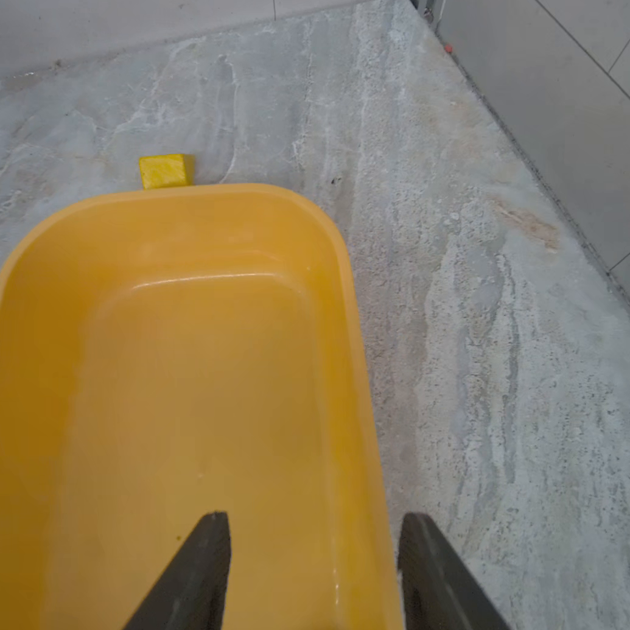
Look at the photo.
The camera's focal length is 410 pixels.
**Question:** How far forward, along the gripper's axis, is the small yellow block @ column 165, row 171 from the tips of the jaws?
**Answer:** ~22 cm

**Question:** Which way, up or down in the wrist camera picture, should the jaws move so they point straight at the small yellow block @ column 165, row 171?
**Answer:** up

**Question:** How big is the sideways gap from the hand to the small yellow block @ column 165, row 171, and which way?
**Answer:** left: 11 cm

